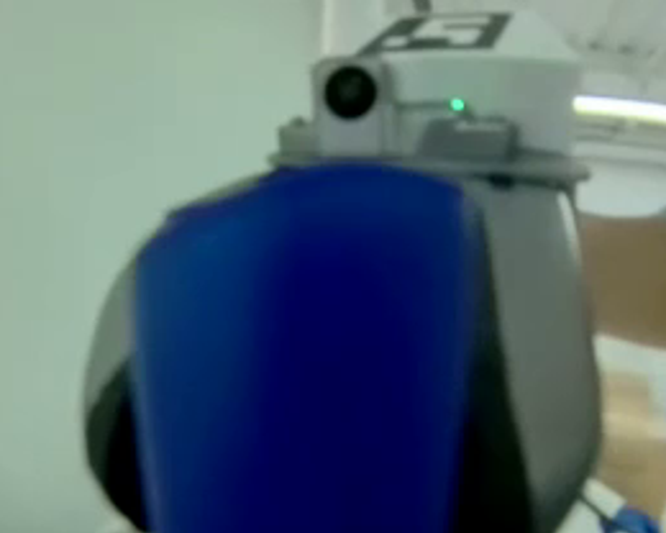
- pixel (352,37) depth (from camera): 1235 millimetres
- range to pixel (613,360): 1955 millimetres
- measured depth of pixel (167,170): 591 millimetres
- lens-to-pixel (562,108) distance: 125 millimetres
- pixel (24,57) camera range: 345 millimetres
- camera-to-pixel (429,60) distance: 132 millimetres
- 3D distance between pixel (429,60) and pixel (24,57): 469 millimetres
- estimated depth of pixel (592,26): 2173 millimetres
